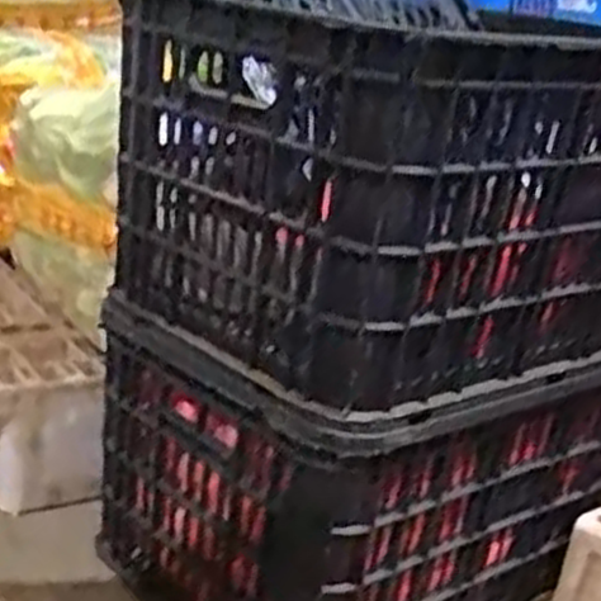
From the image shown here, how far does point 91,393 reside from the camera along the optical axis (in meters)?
1.038

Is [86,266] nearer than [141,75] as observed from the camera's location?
No

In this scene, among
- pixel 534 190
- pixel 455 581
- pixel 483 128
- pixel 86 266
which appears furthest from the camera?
pixel 86 266

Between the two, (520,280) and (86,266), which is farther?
(86,266)

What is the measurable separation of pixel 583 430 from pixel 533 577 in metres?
0.150

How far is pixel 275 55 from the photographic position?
0.706 meters

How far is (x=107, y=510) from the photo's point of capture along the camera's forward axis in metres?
0.974

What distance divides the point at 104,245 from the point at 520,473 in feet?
1.544

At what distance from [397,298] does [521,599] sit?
0.426 meters

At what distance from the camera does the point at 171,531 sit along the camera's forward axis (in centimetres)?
88.9

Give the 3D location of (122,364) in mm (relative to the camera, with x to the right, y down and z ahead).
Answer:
(-160, 57, 902)

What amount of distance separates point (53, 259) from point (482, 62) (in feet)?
2.003

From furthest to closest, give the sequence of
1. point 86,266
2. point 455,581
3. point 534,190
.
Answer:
point 86,266 → point 455,581 → point 534,190

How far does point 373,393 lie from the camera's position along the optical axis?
724mm

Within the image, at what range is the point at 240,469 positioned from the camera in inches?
31.34

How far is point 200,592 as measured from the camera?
0.867 m

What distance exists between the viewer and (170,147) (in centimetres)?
82.1

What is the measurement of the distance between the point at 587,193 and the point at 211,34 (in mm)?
313

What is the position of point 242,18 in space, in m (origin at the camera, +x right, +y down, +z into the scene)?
(-0.041, -0.191, 0.726)

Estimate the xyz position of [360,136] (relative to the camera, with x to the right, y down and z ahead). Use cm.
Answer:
(3.8, -10.3, 66.9)

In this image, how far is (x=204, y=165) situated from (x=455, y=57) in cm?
21.9

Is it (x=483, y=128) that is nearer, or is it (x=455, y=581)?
(x=483, y=128)

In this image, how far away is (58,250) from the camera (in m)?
1.121
